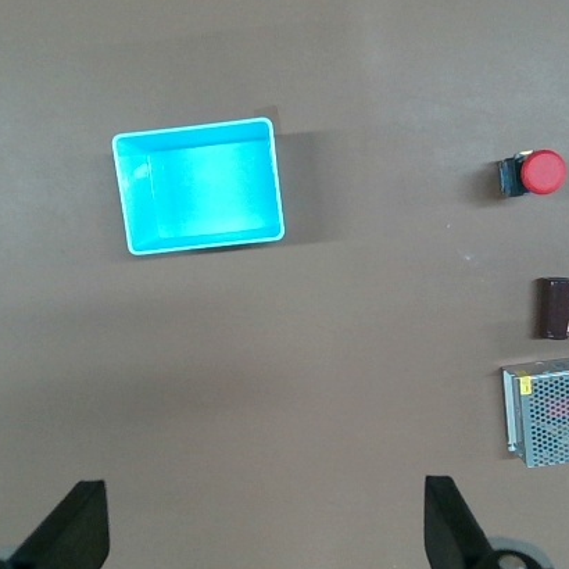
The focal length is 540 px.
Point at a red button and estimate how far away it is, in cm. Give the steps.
Position in the image: (543, 170)
Opposite edges: (522, 172), (565, 172)
Size in pixels = 565 - 522 = 43 px
Real size: about 3.8 cm
Depth = focal length * real size / size in pixels = 540 * 3.8 / 43 = 47.7 cm
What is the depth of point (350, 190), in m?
0.55
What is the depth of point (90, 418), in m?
0.59
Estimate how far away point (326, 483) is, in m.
0.60
